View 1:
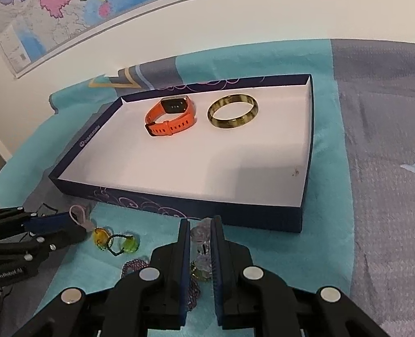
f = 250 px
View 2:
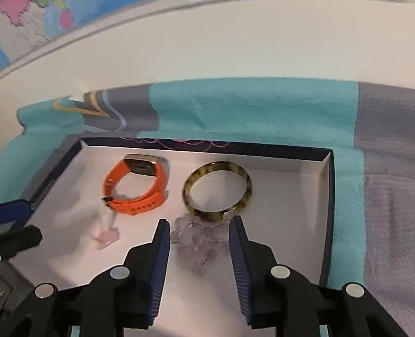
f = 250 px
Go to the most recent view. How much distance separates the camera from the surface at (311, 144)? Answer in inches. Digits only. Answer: 10.2
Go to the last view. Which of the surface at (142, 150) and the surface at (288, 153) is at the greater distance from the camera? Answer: surface at (142, 150)
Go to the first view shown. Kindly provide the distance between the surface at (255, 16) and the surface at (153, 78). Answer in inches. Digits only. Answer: 8.6
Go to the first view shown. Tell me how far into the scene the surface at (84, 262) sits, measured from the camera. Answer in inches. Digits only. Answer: 8.2
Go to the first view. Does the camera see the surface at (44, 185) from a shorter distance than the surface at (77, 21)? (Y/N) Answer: Y
